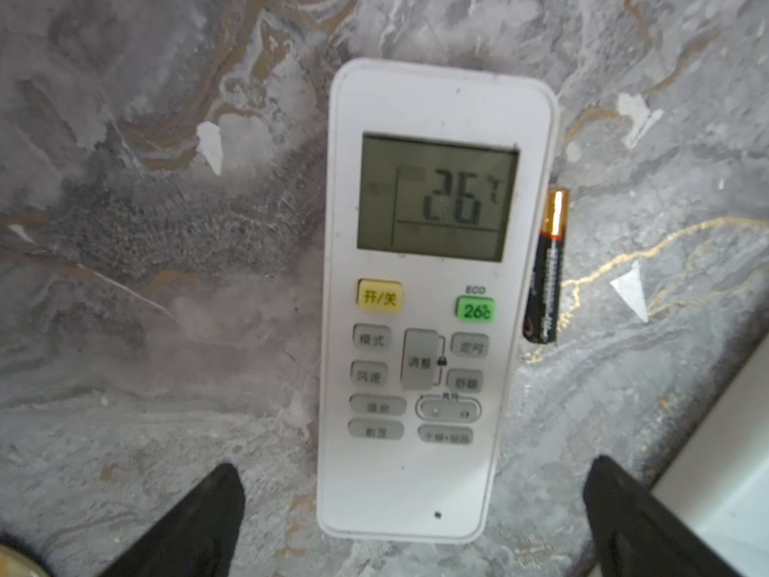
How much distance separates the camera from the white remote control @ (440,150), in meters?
The depth is 0.091 m.
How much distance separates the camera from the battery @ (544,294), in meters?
The depth is 0.109 m.
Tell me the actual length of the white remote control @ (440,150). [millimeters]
It comes to about 131 mm.
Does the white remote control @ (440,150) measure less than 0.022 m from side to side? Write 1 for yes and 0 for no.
0
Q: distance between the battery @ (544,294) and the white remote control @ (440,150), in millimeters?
Around 49 mm.
